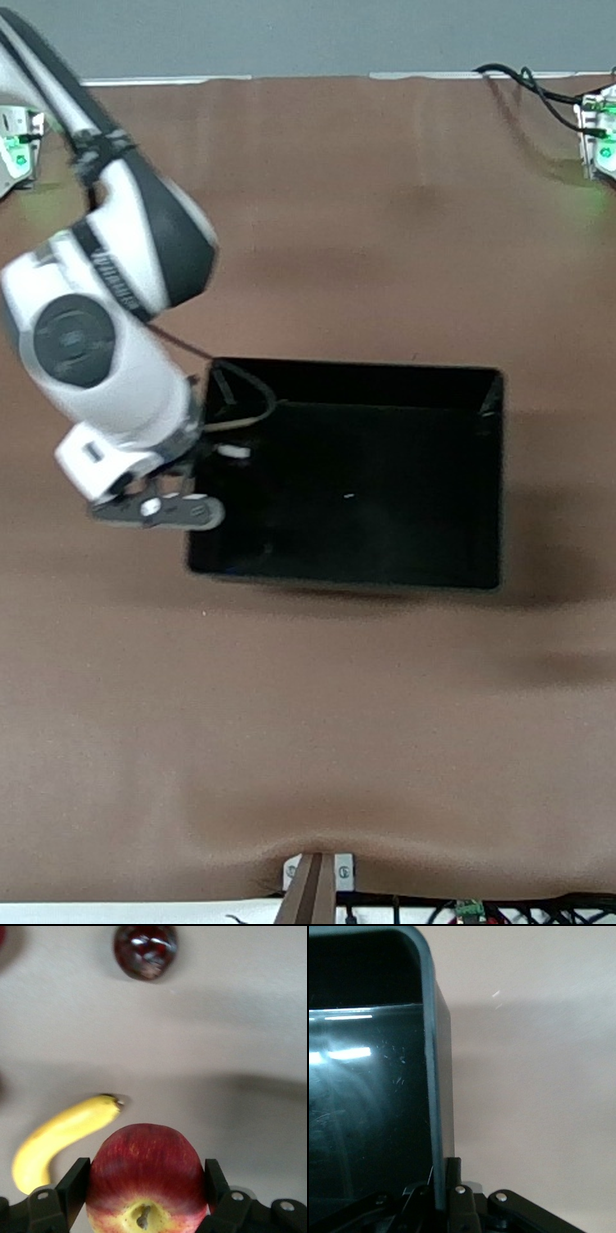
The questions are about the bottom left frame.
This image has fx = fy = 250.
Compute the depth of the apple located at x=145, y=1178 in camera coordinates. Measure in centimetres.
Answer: ~12.0 centimetres
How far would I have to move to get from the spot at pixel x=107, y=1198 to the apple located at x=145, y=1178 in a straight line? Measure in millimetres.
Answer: ~22 millimetres
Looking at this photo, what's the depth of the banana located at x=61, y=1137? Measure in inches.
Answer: ~11.5 inches
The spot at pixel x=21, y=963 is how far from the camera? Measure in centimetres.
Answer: ~26.4 centimetres
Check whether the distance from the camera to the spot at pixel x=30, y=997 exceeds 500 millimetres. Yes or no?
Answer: No
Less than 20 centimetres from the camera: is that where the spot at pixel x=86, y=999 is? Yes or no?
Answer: No
